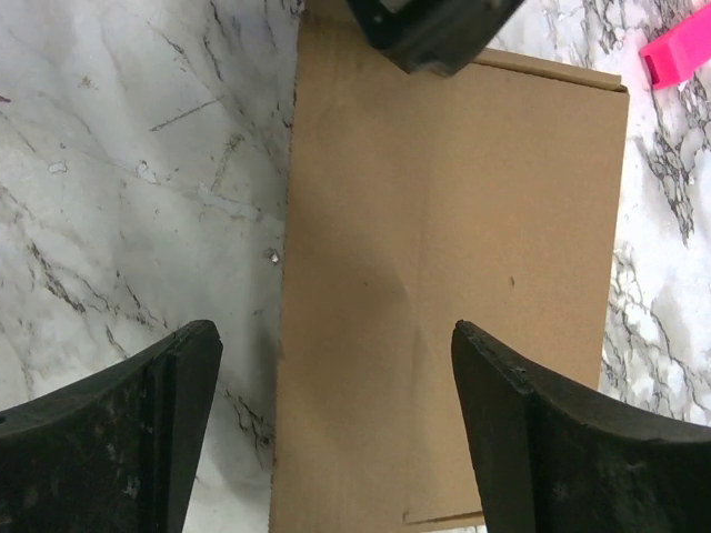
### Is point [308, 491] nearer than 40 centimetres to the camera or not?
yes

